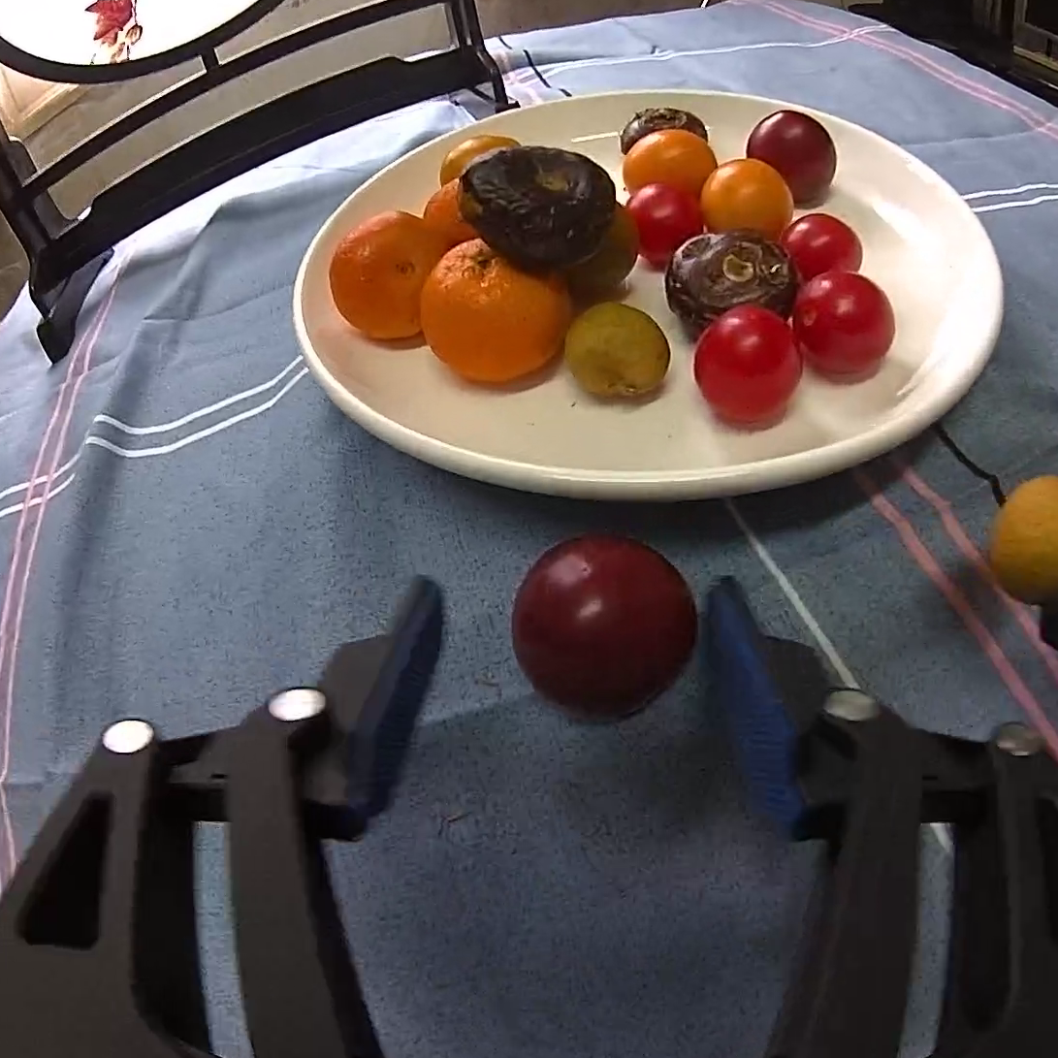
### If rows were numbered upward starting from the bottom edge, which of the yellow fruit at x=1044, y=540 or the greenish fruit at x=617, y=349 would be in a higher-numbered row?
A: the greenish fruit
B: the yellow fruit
A

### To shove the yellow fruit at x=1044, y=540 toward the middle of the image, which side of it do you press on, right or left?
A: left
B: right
B

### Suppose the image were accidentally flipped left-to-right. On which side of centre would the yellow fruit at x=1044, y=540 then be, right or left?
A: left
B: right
A

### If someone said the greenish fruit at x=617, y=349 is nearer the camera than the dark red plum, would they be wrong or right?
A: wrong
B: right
A

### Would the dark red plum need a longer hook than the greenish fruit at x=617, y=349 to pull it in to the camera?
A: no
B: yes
A

